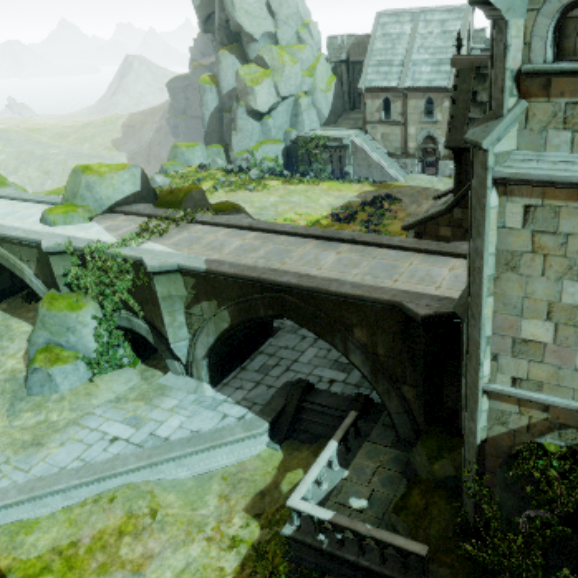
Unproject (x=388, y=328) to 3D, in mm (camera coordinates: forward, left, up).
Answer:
(14535, -2824, -1083)

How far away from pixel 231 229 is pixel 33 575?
1197 cm

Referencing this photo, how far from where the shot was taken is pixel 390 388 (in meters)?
15.3

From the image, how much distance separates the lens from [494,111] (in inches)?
332

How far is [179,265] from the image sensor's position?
1784 cm

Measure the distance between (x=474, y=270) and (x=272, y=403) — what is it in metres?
10.7

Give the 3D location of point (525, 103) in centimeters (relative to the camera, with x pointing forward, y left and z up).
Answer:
(805, -389, 305)

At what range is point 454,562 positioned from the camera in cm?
1196

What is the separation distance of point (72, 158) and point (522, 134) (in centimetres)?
7895

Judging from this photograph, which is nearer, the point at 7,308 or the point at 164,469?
the point at 164,469

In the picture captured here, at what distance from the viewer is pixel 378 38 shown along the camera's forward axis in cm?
4495

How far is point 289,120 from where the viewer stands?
50.1 metres

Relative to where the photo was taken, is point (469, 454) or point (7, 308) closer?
point (469, 454)

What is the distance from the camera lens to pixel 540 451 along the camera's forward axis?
33.7ft

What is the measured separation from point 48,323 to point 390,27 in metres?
38.0

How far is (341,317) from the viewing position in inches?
601

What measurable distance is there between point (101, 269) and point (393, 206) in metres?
24.3

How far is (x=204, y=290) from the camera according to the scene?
58.9 feet

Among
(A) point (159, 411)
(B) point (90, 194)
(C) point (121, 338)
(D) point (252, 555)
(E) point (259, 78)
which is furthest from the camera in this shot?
(E) point (259, 78)

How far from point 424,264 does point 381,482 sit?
650 centimetres

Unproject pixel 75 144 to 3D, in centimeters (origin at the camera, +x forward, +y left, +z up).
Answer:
(8389, 3098, 2171)

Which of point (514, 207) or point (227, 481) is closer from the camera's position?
point (514, 207)

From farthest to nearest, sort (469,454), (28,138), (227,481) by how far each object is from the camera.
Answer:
(28,138)
(227,481)
(469,454)
